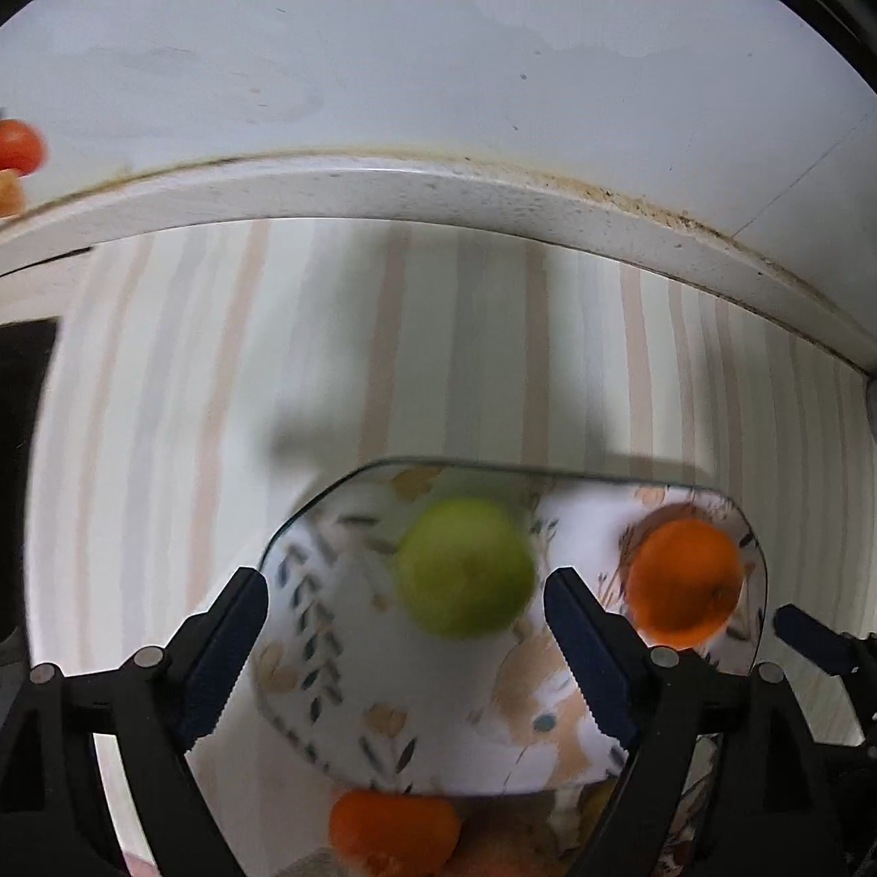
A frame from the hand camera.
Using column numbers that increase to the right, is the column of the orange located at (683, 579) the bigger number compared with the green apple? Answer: yes
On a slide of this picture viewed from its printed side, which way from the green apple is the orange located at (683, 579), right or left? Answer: right
